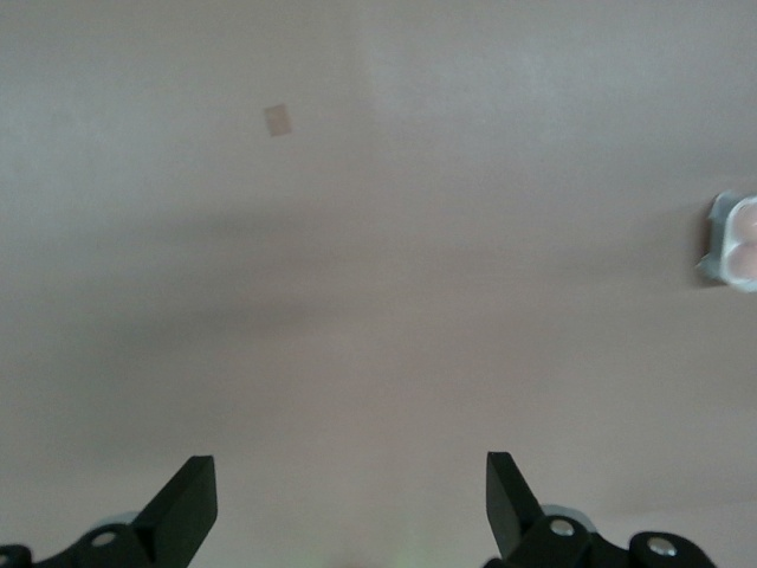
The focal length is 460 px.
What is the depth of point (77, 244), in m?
0.517
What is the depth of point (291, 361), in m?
0.568
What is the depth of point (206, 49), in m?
0.460
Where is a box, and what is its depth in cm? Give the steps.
Pixel: (733, 240)
Edge pixels: (726, 192), (726, 284)
Size in pixels = 284 - 192 = 92 px
Physical size: about 10.4 cm
Distance from the camera = focal length * physical size / size in pixels = 460 * 10.4 / 92 = 52.0 cm
